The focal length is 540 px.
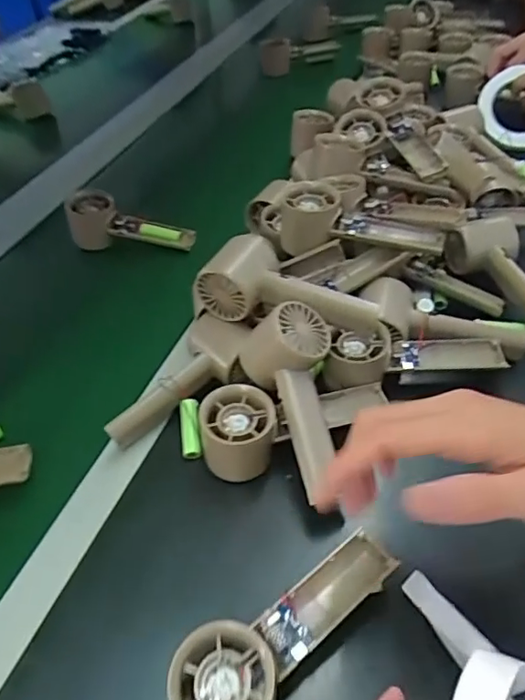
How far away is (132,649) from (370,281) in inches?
14.23

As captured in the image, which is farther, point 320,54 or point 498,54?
point 320,54

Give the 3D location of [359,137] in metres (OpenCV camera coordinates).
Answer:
(0.113, -0.248, 0.634)

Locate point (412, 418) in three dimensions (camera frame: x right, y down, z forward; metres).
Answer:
(0.076, 0.035, 0.276)

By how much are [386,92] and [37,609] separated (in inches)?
24.99

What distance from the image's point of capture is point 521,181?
2.203ft

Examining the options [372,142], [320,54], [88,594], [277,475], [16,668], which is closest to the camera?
[16,668]

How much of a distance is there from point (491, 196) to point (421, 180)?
88 millimetres

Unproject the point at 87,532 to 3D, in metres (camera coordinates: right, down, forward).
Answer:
(-0.132, 0.138, 0.411)

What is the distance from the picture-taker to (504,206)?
0.631m

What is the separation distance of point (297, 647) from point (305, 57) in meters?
1.055

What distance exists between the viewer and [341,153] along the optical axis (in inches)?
23.02

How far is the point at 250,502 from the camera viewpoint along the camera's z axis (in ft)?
1.445

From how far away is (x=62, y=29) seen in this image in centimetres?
147.7

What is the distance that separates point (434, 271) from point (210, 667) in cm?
41.8

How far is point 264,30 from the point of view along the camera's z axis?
48.71 inches

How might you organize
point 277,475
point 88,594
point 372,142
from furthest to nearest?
point 372,142 > point 277,475 > point 88,594

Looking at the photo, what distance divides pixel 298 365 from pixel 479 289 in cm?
24.3

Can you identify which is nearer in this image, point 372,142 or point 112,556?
point 112,556

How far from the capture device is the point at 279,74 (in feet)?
3.551

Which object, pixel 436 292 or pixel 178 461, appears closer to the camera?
pixel 178 461

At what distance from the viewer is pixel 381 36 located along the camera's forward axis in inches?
38.31

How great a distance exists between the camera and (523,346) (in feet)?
1.599
